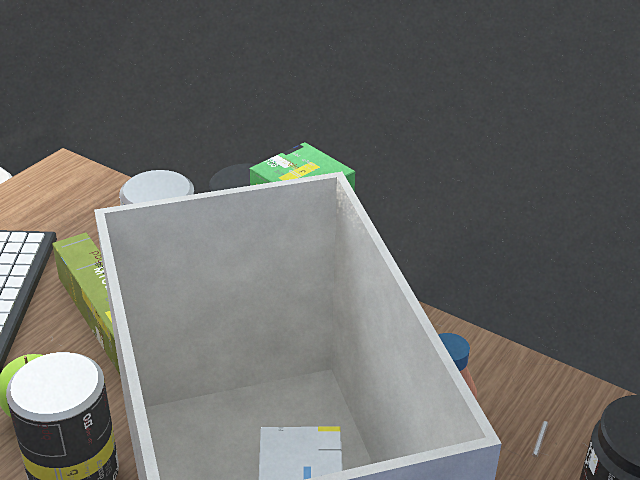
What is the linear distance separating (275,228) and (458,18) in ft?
9.263

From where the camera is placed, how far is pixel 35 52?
3178 millimetres

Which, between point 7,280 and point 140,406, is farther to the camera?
point 7,280

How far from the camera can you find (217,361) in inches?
33.67

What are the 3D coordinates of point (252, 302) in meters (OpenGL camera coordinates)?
(-0.058, -0.054, -0.826)

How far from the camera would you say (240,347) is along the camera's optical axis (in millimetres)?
853

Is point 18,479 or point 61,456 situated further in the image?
point 18,479

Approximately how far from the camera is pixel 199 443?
2.721ft

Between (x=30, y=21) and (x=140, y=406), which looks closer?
(x=140, y=406)

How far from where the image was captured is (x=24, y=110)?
286.6 cm

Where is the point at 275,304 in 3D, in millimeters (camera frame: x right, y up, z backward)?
(-39, -56, -835)

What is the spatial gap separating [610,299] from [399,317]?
5.404ft

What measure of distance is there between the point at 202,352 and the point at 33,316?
0.221 meters

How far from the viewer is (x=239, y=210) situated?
765 mm

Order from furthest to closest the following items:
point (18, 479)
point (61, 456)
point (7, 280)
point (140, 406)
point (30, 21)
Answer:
1. point (30, 21)
2. point (7, 280)
3. point (18, 479)
4. point (61, 456)
5. point (140, 406)

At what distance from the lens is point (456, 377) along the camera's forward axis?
594mm

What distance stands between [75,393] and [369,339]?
0.759ft

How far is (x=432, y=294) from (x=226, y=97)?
1082 millimetres

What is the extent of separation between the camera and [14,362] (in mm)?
834

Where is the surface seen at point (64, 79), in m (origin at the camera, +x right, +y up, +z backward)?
(-0.810, 0.509, -3.028)

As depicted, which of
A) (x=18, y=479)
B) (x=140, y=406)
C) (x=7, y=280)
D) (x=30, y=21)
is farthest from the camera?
(x=30, y=21)

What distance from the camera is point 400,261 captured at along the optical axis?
2.305m

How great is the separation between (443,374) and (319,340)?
28.1 cm
